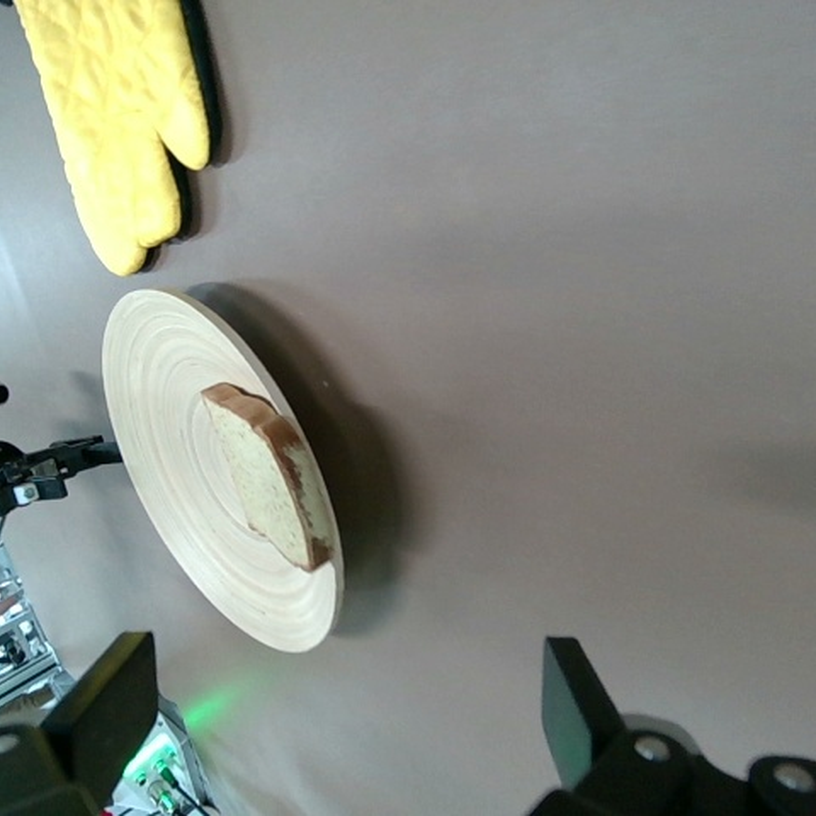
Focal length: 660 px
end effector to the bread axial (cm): 21.1
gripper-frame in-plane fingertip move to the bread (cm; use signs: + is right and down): (-5.9, -0.6)
